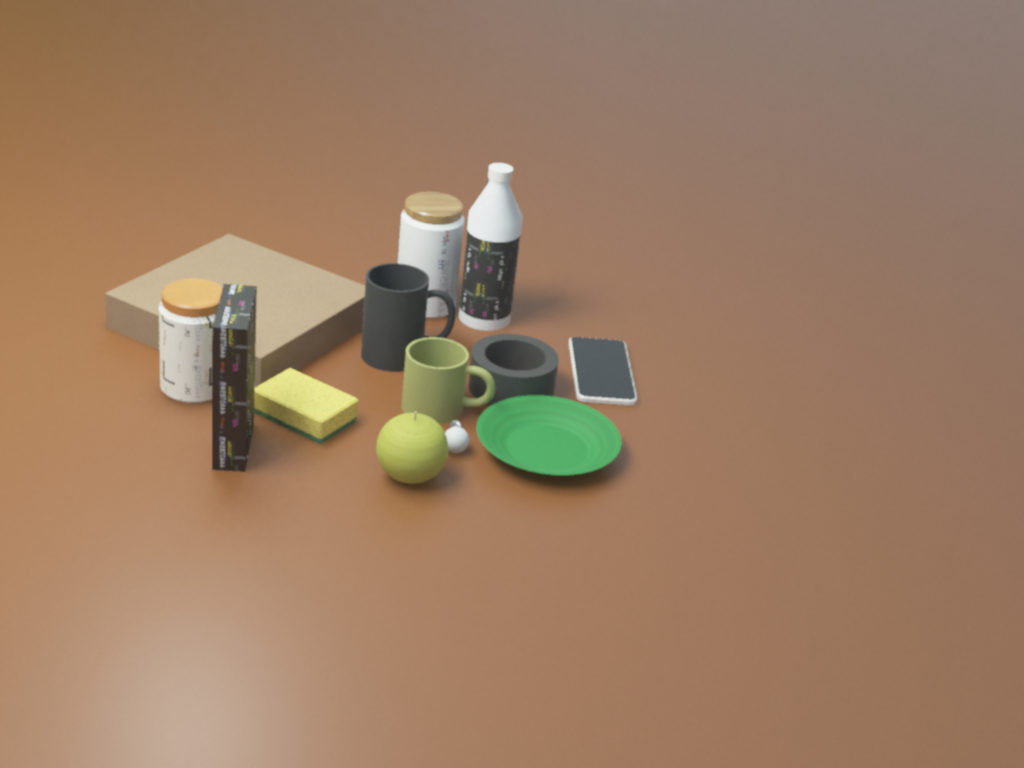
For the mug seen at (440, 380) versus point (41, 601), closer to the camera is point (41, 601).
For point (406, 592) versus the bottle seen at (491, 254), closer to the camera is point (406, 592).
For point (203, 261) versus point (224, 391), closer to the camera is point (224, 391).
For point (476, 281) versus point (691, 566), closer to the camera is point (691, 566).
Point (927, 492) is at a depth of 1.72 m.
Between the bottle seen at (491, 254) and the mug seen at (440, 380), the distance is 0.25 m.
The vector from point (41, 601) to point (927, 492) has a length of 0.99 m.
